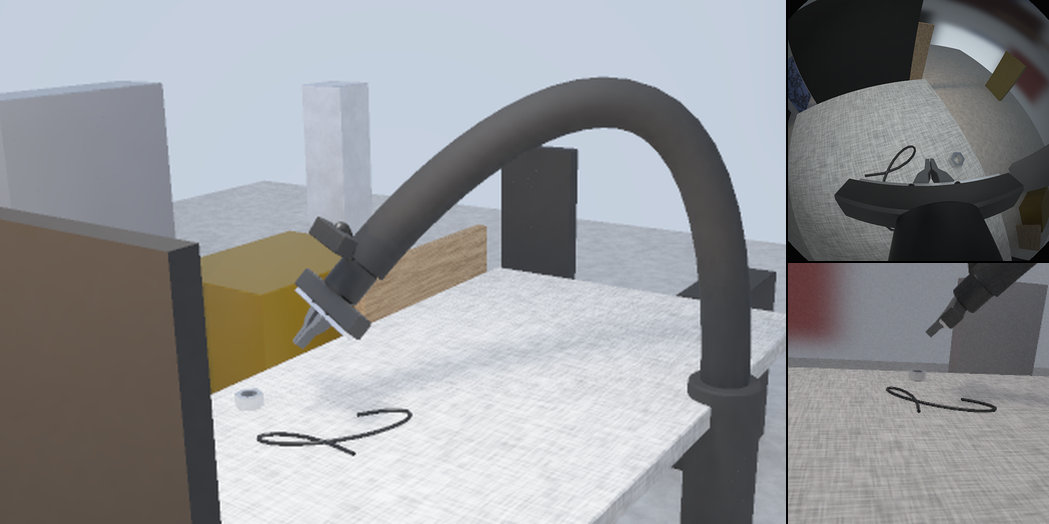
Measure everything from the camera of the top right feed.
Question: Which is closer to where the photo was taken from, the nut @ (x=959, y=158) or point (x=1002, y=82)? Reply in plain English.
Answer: Between point (x=1002, y=82) and the nut @ (x=959, y=158), the nearer to the camera turns out to be the nut @ (x=959, y=158).

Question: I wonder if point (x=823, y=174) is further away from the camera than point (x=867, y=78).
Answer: nope

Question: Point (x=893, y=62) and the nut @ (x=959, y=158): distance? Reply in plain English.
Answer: The actual distance between point (x=893, y=62) and the nut @ (x=959, y=158) is close to 500 millimetres.

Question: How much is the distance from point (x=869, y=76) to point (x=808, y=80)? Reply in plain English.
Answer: Point (x=869, y=76) and point (x=808, y=80) are 332 millimetres apart.

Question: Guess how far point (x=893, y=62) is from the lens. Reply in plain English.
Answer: The estimated depth of point (x=893, y=62) from the camera is 438 millimetres.

